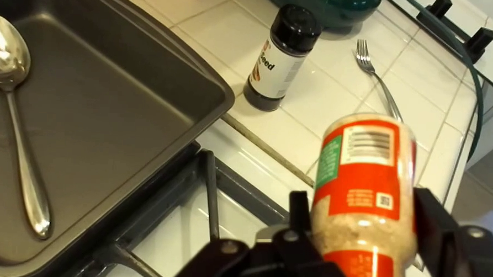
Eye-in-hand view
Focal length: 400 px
1. Longest visible extent of the black-capped jar? Roughly is fine. Tell me briefly.
It measures roughly 11 cm.
2. Report the point-to-point distance between the fork at (362, 49) and the barcode at (367, 147). Roughly is fine. Tell me briefly.
About 46 cm, straight-line.
3. Before I do anything, I need to know how wide the black-capped jar is. Roughly is fine. Tell me briefly.
About 4 cm, judging by the image.
4. Measured side to side, is the barcode at (367, 147) larger than 3 cm? (Y/N)
N
5. Estimate the camera's range to the black-capped jar. Roughly is fine. Tell me briefly.
It's roughly 37 cm from the lens.
